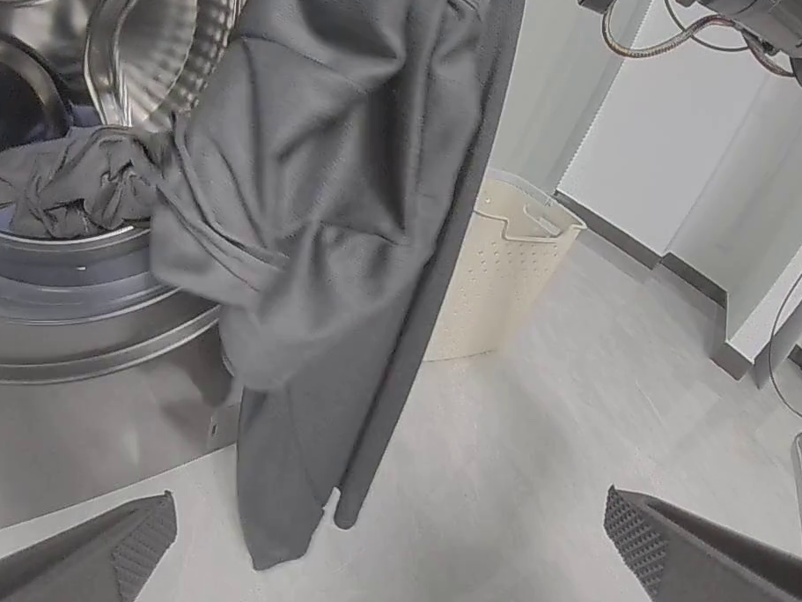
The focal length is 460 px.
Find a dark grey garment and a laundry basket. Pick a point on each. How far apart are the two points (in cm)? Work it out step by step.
Dark grey garment: pixel (84, 183), depth ≈ 33.1 cm
Laundry basket: pixel (518, 240), depth ≈ 81.3 cm
Difference in the image plane ≈ 49.5 cm
Depth difference = 81.3 − 33.1 = 48.2 cm
Total distance = √(difference in the image plane² + depth difference²) = √(49.5² + 48.2²) = 69.1 cm
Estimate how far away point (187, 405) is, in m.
0.474
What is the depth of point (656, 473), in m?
0.871
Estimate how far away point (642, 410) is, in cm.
107.1
